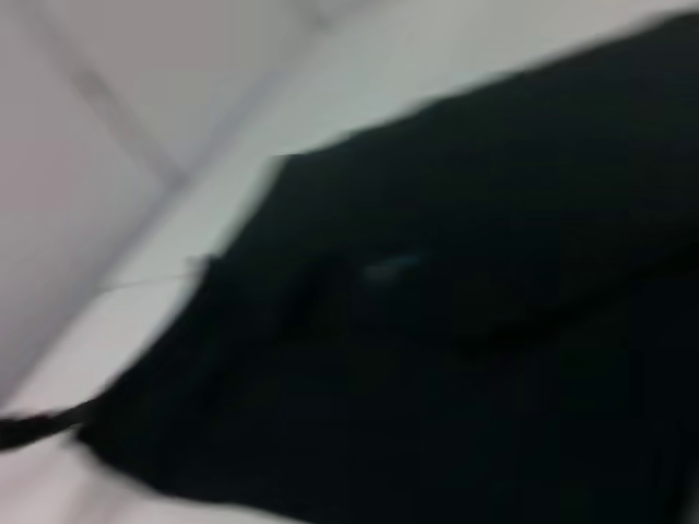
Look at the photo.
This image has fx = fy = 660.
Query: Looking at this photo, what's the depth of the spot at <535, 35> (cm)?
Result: 71.4 cm
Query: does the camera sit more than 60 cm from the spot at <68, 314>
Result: Yes
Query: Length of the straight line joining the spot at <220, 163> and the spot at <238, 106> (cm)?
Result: 10.1 cm
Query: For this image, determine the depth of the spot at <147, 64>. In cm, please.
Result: 93.5 cm
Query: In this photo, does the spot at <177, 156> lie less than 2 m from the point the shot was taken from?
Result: Yes
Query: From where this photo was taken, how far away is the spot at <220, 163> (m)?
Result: 1.004 m
